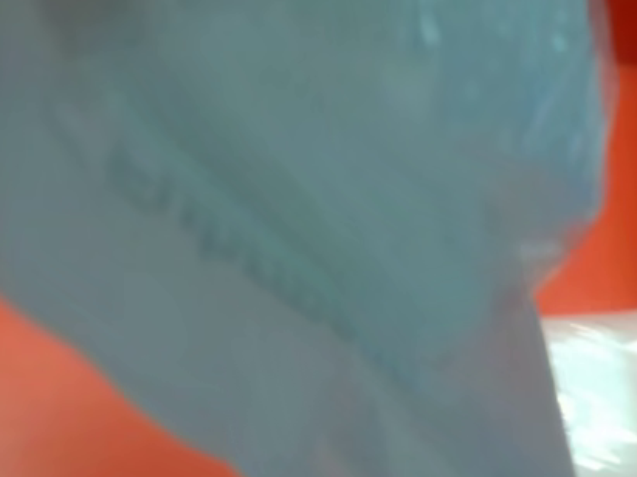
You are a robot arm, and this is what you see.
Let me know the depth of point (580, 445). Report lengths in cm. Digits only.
24.7

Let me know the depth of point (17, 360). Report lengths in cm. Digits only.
27.1

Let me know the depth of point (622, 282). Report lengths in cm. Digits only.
30.4

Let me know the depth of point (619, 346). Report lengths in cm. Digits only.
26.2

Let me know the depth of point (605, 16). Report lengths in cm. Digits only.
33.3

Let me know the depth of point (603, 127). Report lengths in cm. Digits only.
33.7

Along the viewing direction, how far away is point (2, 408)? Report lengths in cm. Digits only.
26.4

